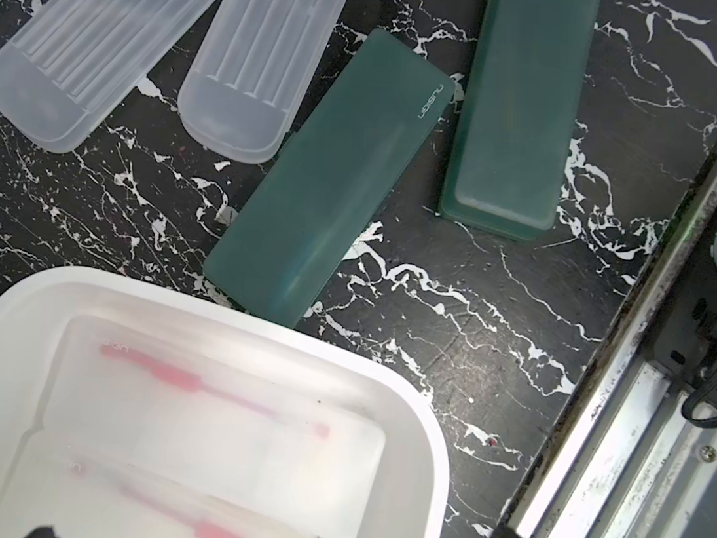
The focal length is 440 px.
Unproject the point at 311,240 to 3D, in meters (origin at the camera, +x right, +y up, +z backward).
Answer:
(-0.032, 0.017, -0.276)

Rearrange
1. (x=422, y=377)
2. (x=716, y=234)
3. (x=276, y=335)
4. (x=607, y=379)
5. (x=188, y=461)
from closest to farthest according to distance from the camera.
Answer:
1. (x=276, y=335)
2. (x=188, y=461)
3. (x=422, y=377)
4. (x=607, y=379)
5. (x=716, y=234)

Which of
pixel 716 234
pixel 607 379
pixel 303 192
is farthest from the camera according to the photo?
pixel 716 234

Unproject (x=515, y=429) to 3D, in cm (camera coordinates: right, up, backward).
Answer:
(10.0, -10.0, -31.0)

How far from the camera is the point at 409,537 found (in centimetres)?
22.2

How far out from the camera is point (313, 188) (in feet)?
0.926

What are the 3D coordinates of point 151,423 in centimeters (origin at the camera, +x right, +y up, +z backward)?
(-12.5, -8.7, -24.1)

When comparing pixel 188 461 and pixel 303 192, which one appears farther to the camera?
pixel 303 192

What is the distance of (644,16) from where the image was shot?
390 mm

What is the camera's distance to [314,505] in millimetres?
246

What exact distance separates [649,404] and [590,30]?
0.239 m

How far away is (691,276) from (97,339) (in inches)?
15.46

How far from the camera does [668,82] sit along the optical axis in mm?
383

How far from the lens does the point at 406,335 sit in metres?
0.306

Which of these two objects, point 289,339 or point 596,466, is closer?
point 289,339

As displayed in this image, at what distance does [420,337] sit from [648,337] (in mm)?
155

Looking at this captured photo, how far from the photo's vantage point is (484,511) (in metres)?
0.296

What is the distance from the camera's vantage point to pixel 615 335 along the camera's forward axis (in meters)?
0.337

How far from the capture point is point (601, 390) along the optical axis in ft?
1.074

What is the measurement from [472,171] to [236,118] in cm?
16.2

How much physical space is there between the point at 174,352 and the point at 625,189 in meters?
0.331

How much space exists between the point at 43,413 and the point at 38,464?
28 millimetres

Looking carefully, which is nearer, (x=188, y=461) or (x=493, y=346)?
(x=188, y=461)
